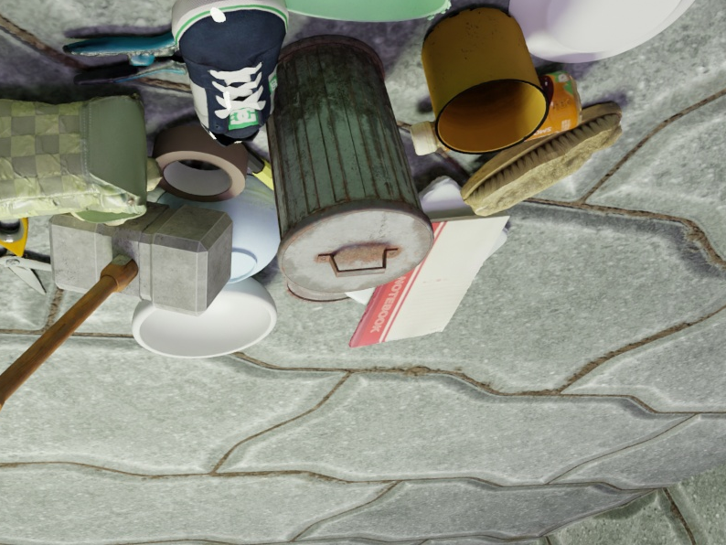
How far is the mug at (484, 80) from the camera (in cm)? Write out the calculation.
Endpoints: (482, 6), (482, 154)
Real span ≈ 13.5 cm
Span in the image = 154 − 6 = 148 px
Focal length ≈ 840 px
Depth = focal length × real span ÷ span in the image = 840 × 13.5 ÷ 148 = 76.6 cm
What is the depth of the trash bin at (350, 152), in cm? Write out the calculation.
Endpoints: (291, 44), (368, 289)
Real span ≈ 22.6 cm
Span in the image = √((368 − 291)² + (289 − 44)²) = 257 px
Depth = focal length × real span ÷ span in the image = 840 × 22.6 ÷ 257 = 73.9 cm
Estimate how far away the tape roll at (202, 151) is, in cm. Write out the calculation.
Endpoints: (153, 156), (248, 156)
Real span ≈ 9.4 cm
Span in the image = 248 − 153 = 95 px
Depth = focal length × real span ÷ span in the image = 840 × 9.4 ÷ 95 = 83.1 cm
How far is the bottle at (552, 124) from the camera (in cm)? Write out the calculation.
Endpoints: (413, 145), (580, 95)
Real span ≈ 17.4 cm
Span in the image = √((580 − 413)² + (145 − 95)²) = 174 px
Depth = focal length × real span ÷ span in the image = 840 × 17.4 ÷ 174 = 84.0 cm
